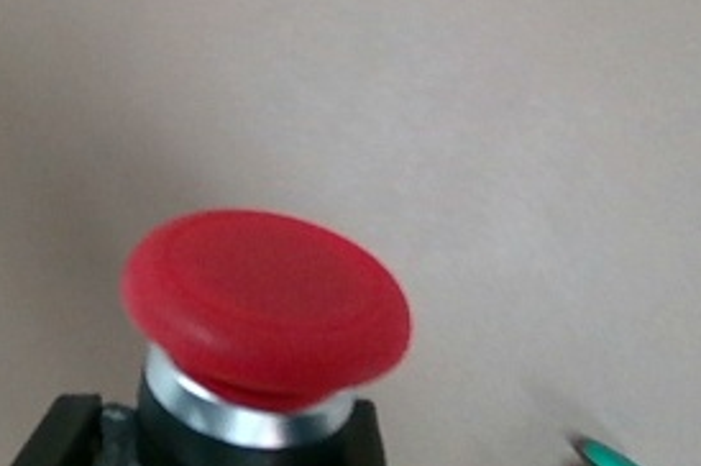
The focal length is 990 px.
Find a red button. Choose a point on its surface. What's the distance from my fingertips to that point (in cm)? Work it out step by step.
Where the fingertips would meet: at (217, 459), depth ≈ 16.4 cm
Red button: at (280, 313), depth ≈ 12.6 cm
Ahead = object depth - fingertip depth = 12.6 - 16.4 = -3.8 cm
Right of the fingertips ≈ 1.0 cm
Down from the fingertips ≈ -3.2 cm
Straight-line distance = √(ahead² + right² + down²) = √((-3.8)² + 1.0² + (-3.2)²) = 5.1 cm
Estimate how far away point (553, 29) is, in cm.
43.5
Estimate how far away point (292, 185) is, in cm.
43.6
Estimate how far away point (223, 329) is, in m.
0.123
